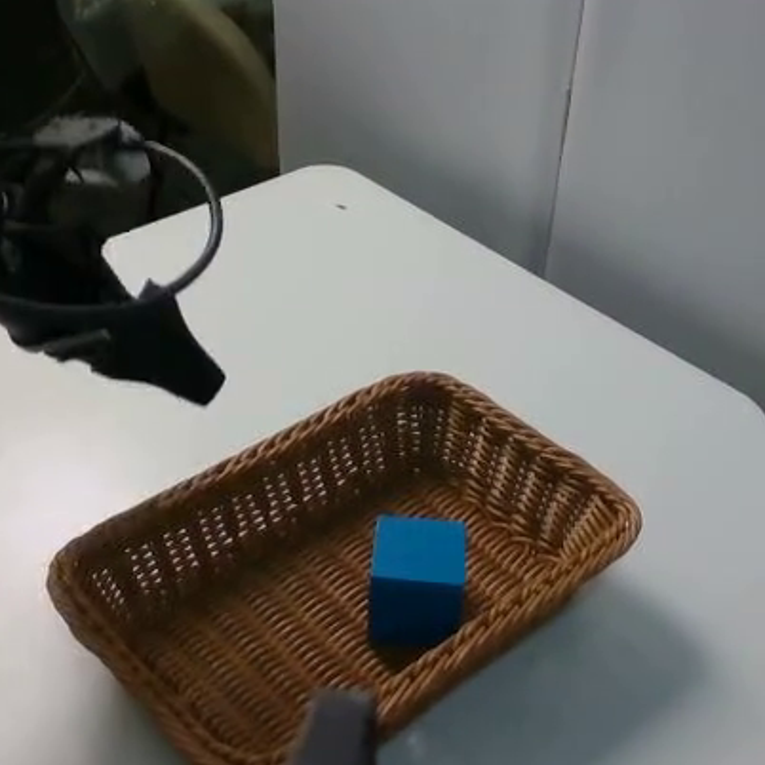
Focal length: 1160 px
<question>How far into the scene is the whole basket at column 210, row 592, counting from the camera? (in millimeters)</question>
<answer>685 millimeters</answer>
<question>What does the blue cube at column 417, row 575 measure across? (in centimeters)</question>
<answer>5.1 centimeters</answer>
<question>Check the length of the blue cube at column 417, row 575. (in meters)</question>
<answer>0.073 meters</answer>
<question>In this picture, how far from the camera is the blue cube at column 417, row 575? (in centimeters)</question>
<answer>62.3 centimeters</answer>
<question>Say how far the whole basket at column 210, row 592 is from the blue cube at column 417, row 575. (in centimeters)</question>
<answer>13.5 centimeters</answer>
